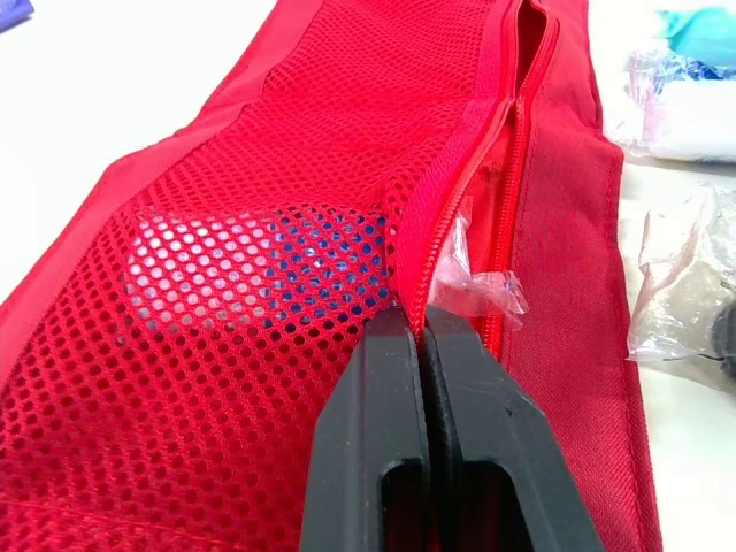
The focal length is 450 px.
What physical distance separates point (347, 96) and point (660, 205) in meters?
0.12

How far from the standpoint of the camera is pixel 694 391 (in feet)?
0.36

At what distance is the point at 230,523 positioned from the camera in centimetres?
8.3

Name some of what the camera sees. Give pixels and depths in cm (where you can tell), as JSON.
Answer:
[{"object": "zip", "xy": [522, 129], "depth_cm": 15.1}, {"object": "red mesh panel", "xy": [288, 171]}]

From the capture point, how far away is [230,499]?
8.4 centimetres

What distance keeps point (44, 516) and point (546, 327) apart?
0.12m

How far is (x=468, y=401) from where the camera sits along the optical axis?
6.2 centimetres

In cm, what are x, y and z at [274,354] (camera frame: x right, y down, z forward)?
(-2.1, 1.7, 9.9)

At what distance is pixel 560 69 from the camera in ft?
0.58

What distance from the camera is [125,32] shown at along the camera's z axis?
280 millimetres

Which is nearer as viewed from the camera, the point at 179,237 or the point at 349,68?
the point at 179,237

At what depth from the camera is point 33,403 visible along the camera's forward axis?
0.317 feet

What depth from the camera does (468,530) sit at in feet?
0.20

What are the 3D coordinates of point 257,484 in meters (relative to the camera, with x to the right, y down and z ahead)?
(-0.022, 0.039, 0.085)

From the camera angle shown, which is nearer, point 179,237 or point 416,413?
point 416,413

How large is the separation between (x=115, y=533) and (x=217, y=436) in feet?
0.08

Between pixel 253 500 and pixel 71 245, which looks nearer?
pixel 253 500

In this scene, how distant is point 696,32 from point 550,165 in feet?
0.38
